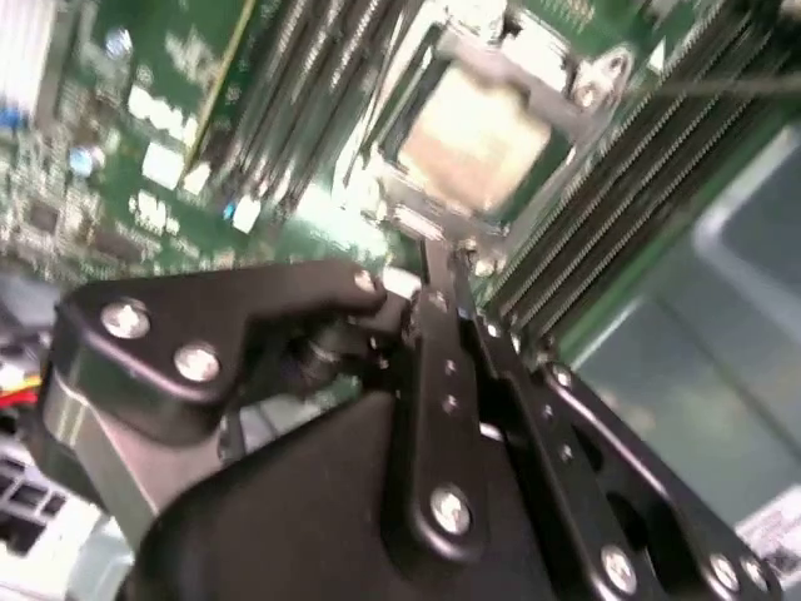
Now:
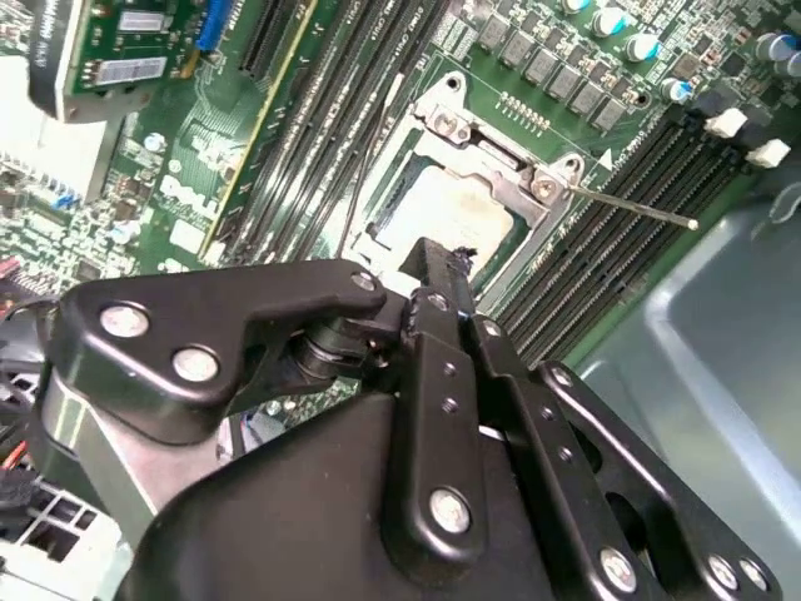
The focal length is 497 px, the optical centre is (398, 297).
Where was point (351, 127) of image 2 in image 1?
[359, 21]
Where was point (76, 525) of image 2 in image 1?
[43, 512]
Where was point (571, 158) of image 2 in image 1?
[617, 56]
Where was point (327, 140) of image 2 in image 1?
[331, 40]
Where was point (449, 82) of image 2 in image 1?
out of view
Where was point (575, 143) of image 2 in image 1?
[623, 36]
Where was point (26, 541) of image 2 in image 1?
out of view
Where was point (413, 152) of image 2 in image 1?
[434, 53]
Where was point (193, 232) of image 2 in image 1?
[169, 160]
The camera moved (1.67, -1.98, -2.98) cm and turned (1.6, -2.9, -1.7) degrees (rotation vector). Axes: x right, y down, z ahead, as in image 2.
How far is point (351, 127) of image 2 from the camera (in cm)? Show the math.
Same point in image 1: (359, 21)
Lens distortion: small
With the camera's turn undone = (359, 21) rotated by (-1.6, 2.9, 1.7) degrees = (392, 39)
Disparity in y = 39 - 127 = -88 px
Pixels from centre = 39 - 297 = -258 px
Depth = (focal length · move down - pixels from centre · move ahead) / disparity = (497 · (-1.98) - (-258) · (-2.98)) / (-88) = (-984.06 - 768.84) / (-88) = -1752.9 / (-88) = 19.9 cm
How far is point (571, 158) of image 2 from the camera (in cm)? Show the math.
Same point in image 1: (617, 56)
Lens distortion: small
With the camera's turn undone = (617, 56) rotated by (-1.6, 2.9, 1.7) degrees = (652, 74)
Disparity in y = 74 - 158 = -84 px
Pixels from centre = 74 - 297 = -223 px
Depth = (focal length · move down - pixels from centre · move ahead) / disparity = (497 · (-1.98) - (-223) · (-2.98)) / (-84) = (-984.06 - 664.54) / (-84) = -1648.6 / (-84) = 19.6 cm
